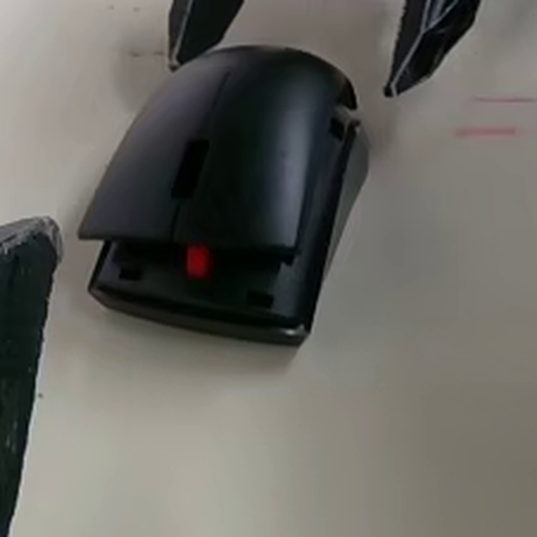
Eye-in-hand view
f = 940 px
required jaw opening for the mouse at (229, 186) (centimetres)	7
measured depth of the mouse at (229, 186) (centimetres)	23
